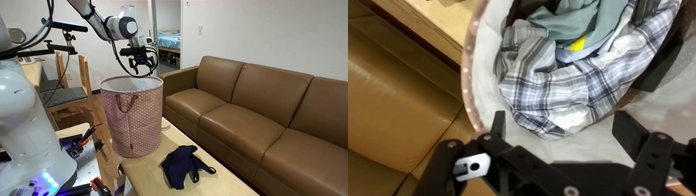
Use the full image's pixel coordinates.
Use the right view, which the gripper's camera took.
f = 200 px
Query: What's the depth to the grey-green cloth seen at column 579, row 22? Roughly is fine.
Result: Roughly 0.31 m
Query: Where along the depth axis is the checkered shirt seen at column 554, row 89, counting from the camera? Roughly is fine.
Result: Roughly 0.32 m
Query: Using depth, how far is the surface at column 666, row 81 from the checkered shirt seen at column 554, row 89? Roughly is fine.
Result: Roughly 0.26 m
